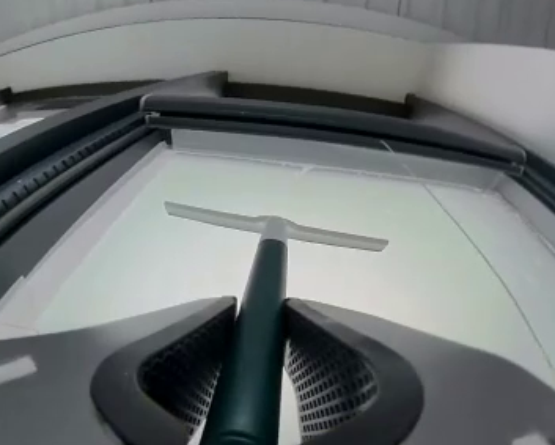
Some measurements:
Now determine: the handle located at column 250, row 376 or the surface at column 235, row 82, which is farther from the camera? The surface at column 235, row 82 lies farther out.
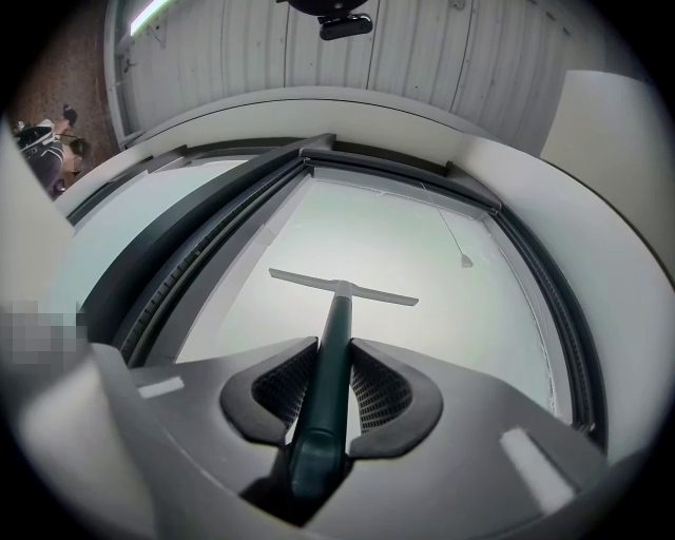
Now determine: the surface at column 192, row 320 or the surface at column 383, row 354, which is farther from the camera? The surface at column 192, row 320 lies farther out.
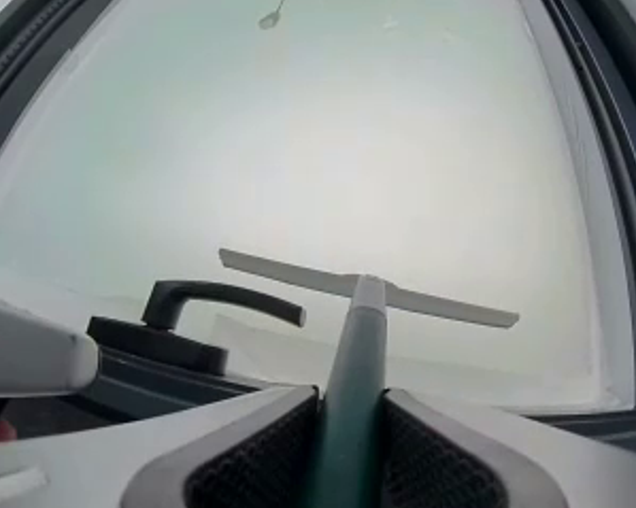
Now determine: the pale blade located at column 369, row 290 or the surface at column 452, row 94, which is farther from the camera? The surface at column 452, row 94 lies farther out.
